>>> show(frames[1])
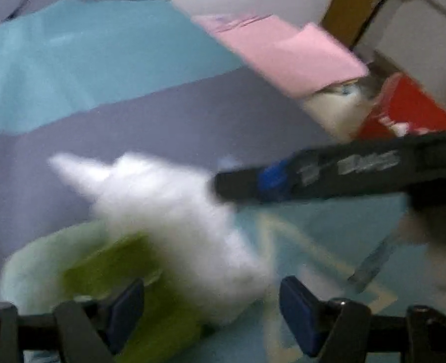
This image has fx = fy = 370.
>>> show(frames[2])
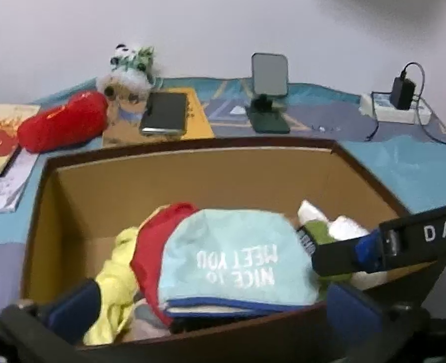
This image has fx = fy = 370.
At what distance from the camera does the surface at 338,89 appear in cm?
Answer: 81
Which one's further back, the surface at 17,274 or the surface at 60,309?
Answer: surface at 17,274
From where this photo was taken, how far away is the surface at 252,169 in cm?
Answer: 41
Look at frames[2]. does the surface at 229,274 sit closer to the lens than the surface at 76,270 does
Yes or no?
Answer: yes
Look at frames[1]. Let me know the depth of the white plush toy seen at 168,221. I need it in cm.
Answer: 20
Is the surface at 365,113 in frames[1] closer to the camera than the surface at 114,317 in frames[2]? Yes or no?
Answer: no
